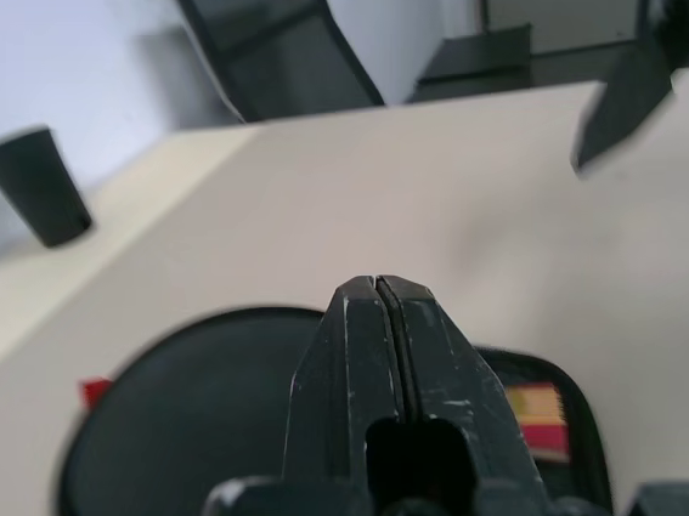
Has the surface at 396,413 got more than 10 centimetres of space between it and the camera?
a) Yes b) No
b

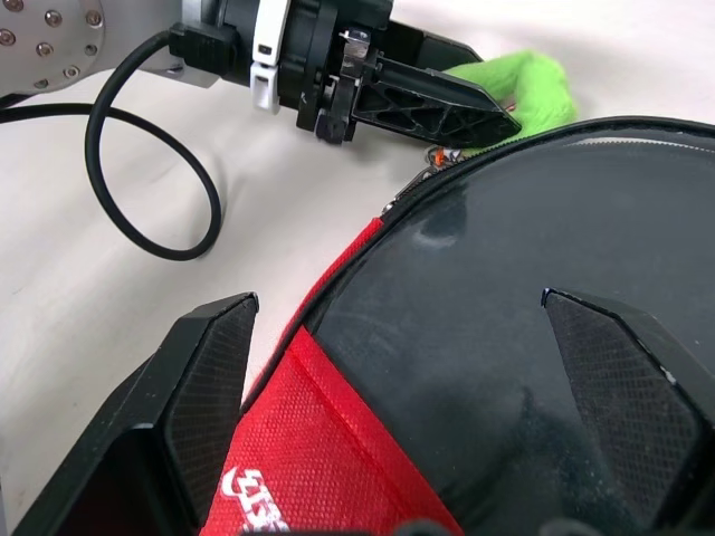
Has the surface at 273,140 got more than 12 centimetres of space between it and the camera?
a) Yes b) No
a

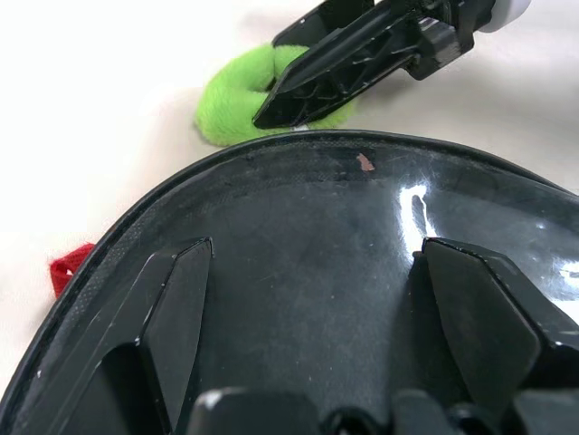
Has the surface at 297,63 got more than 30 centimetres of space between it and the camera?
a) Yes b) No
b

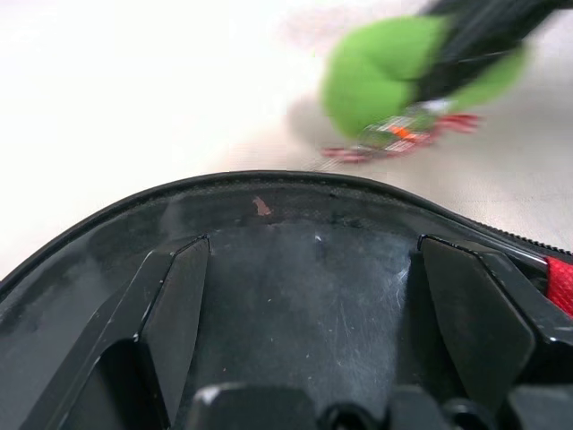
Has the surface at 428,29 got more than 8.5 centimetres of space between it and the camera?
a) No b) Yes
b

